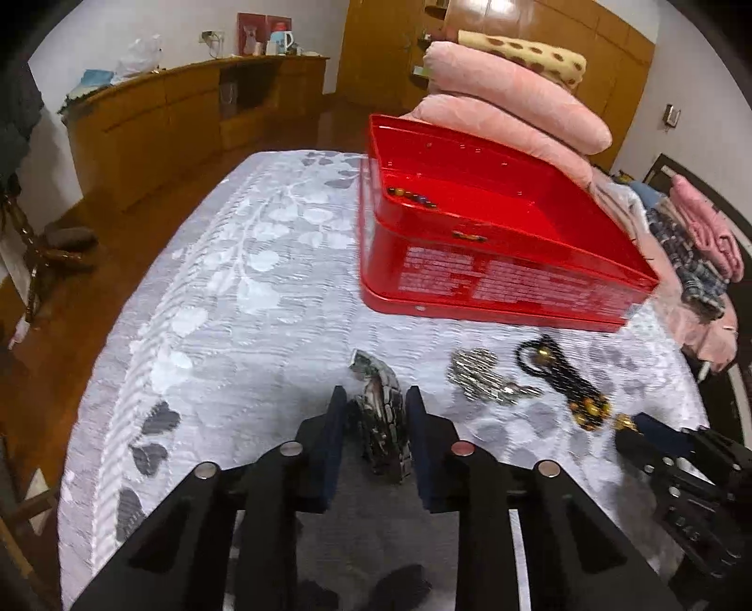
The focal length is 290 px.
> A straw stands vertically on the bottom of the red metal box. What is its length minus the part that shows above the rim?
3 in.
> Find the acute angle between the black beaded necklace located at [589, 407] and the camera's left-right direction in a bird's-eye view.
60°.
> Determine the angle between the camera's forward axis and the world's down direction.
43°.
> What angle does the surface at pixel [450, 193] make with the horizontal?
1°.
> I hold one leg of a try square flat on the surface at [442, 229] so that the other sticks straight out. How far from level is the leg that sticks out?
0°.
